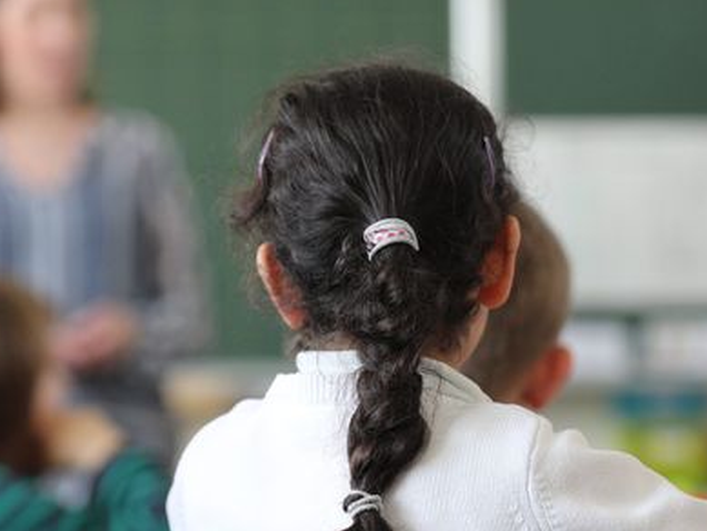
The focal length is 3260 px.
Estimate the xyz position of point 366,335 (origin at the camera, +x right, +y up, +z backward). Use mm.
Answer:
(10, -53, -2457)

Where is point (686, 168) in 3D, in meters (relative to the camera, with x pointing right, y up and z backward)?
(0.99, 0.29, -9.75)

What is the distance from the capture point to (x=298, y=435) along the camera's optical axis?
249cm

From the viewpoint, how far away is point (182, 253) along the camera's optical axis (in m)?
7.38

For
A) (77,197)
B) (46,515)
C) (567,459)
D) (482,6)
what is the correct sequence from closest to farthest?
(567,459)
(46,515)
(77,197)
(482,6)

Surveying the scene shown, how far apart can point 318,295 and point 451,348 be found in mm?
128

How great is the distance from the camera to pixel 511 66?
953 centimetres

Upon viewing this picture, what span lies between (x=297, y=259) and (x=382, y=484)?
23cm

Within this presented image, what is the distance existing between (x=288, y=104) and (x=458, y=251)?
0.66ft

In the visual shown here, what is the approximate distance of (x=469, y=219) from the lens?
2.51 meters

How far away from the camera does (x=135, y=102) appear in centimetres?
926

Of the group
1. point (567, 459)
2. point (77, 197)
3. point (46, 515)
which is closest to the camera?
point (567, 459)

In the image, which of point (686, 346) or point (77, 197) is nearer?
point (77, 197)

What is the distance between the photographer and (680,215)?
983cm

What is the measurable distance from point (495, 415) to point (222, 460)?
0.89 ft

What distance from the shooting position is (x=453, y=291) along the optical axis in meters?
2.52

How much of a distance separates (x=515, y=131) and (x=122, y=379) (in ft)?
14.1

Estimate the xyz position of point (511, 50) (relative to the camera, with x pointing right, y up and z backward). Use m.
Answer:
(0.46, 0.63, -9.53)

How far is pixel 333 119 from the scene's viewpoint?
8.33 ft

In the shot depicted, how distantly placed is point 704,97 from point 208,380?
1781 mm

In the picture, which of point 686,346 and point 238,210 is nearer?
point 238,210

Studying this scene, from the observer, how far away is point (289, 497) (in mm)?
2466

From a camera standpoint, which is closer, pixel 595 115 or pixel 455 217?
pixel 455 217
